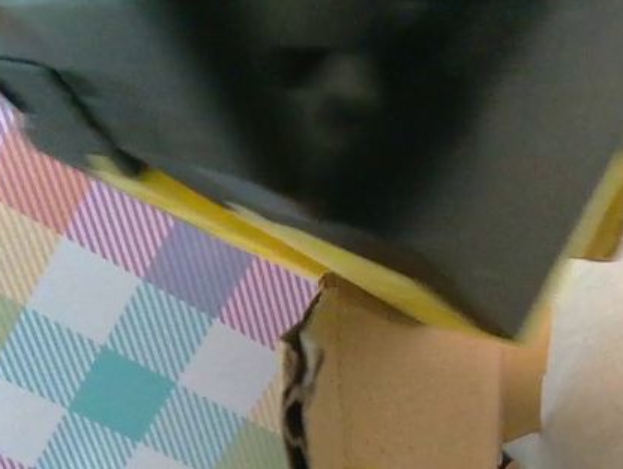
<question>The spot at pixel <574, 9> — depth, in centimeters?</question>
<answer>5.6</answer>
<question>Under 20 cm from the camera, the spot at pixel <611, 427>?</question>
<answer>no</answer>
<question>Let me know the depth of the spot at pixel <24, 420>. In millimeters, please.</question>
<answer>644</answer>
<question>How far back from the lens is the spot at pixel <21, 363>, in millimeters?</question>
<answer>629</answer>
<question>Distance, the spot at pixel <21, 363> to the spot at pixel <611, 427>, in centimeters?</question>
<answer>57.1</answer>
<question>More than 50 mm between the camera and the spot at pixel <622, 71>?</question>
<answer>yes</answer>
